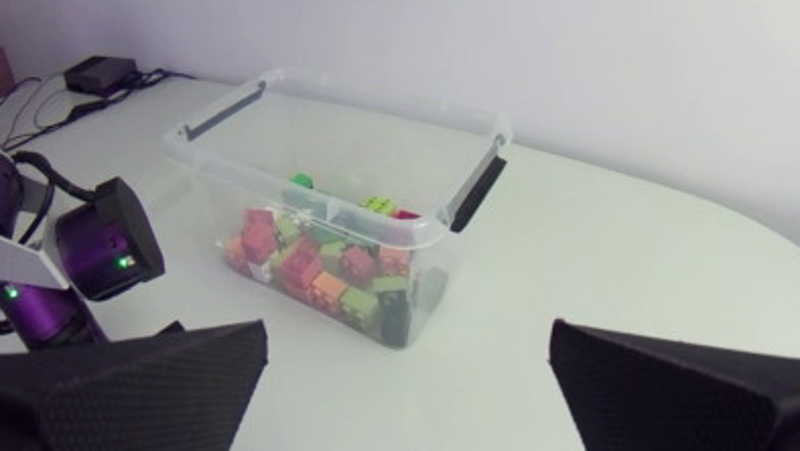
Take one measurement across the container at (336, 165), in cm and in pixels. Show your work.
Physical span ≈ 22.9 cm
Edges: (274, 290), (358, 87)
Span in the image = sqrt((358 - 274)^2 + (290 - 87)^2) = 220 px
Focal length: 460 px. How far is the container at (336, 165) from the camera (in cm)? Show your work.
Distance = focal length * physical span / span in the image = 460 * 22.9 / 220 = 47.9 cm
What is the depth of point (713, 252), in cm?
51.9
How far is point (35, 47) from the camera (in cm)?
127.0
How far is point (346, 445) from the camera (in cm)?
34.4
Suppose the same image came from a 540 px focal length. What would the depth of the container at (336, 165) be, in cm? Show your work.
Distance = focal length * physical span / span in the image = 540 * 22.9 / 220 = 56.2 cm
